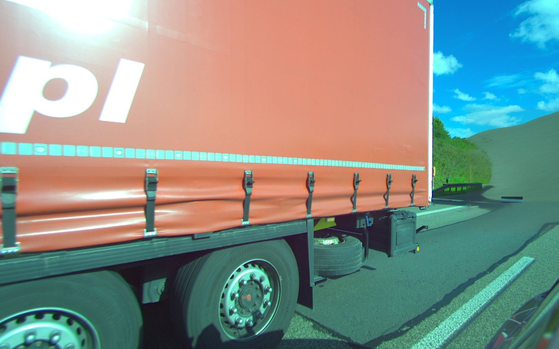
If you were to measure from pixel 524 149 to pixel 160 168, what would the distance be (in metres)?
17.4

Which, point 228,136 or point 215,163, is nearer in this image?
point 215,163

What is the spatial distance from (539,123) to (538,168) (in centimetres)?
185

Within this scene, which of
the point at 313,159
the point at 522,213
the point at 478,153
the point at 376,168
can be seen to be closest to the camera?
the point at 313,159

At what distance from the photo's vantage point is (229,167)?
2409 mm

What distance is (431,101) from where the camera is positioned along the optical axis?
4.19 m

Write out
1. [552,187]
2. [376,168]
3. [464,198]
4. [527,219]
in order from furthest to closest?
[464,198] > [552,187] > [527,219] > [376,168]

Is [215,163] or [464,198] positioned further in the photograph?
[464,198]

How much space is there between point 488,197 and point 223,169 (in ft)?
49.4

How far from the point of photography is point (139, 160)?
1.81m

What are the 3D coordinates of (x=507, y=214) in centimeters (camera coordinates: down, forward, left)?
(139, 1077, -817)

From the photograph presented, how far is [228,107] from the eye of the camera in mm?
2009

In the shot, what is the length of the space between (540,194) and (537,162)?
49.9 inches

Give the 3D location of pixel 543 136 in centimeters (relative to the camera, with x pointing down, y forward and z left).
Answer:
(-151, 1230, -1084)

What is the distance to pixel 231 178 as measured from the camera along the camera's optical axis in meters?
1.98

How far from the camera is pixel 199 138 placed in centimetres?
235

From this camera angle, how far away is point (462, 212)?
1114 centimetres

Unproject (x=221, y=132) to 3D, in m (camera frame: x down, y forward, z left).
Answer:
(-0.33, 2.45, 0.48)

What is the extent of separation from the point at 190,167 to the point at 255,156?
2.20 ft

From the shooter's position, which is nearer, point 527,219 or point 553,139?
point 527,219

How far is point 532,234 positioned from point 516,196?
21.6ft

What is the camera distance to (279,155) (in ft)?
9.69

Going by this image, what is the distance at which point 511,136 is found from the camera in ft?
42.8
